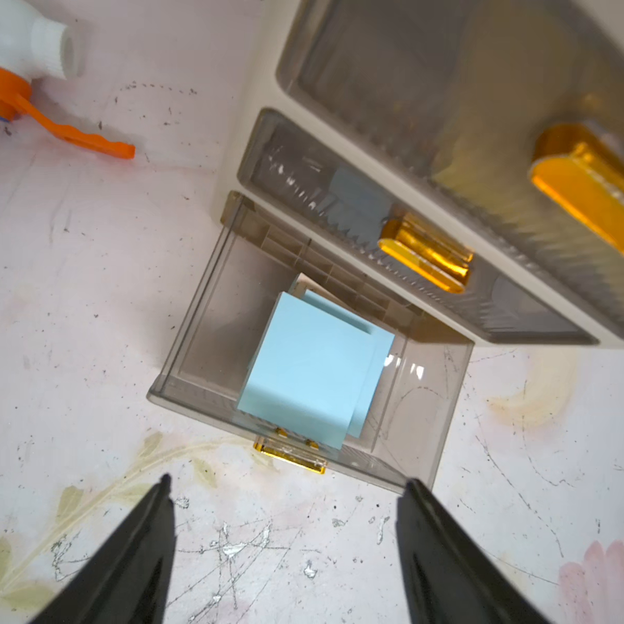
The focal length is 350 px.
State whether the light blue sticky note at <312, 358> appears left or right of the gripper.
Right for the light blue sticky note at <312, 358>.
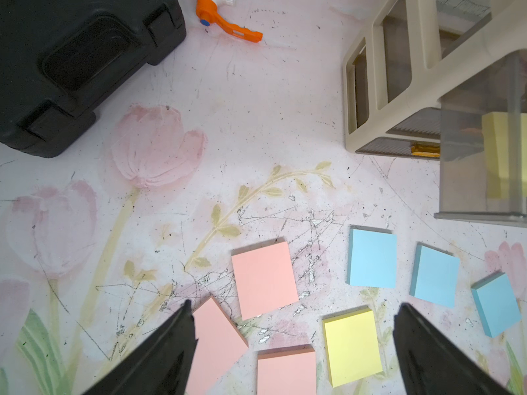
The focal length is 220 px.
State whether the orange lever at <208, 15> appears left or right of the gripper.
Left for the orange lever at <208, 15>.
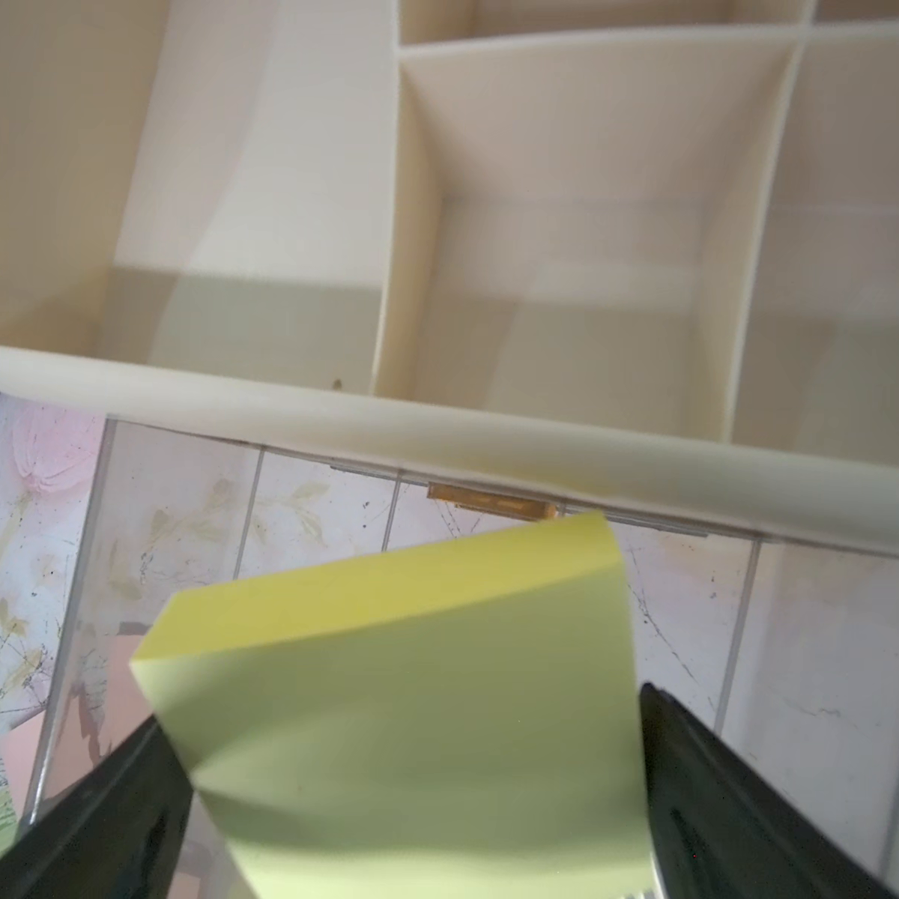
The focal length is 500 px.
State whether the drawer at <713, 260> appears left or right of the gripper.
Right for the drawer at <713, 260>.
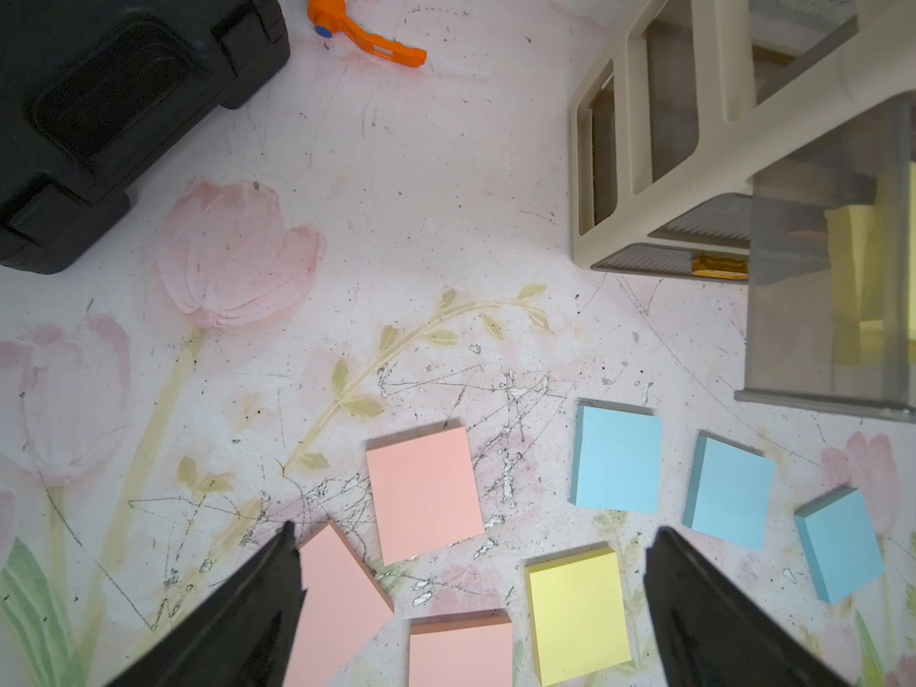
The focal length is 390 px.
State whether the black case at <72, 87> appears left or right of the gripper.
Left for the black case at <72, 87>.
